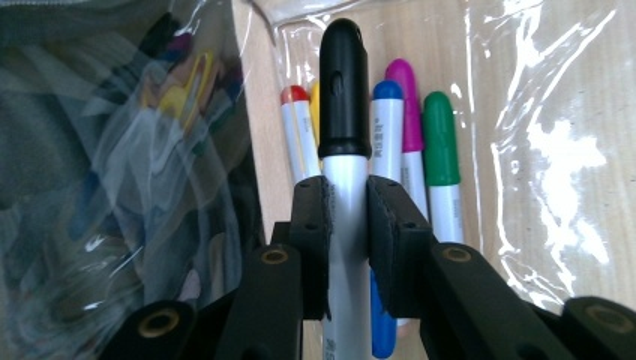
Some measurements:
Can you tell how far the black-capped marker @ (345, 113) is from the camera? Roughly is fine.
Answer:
Roughly 110 mm
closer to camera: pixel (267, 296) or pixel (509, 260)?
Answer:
Pixel (267, 296)
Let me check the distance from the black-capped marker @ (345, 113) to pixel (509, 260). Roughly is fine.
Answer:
Roughly 131 mm
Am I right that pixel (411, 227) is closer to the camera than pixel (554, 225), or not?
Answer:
Yes
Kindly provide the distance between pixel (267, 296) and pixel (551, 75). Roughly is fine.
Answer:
Roughly 180 mm
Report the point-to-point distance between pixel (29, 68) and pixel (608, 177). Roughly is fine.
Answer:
Roughly 344 mm
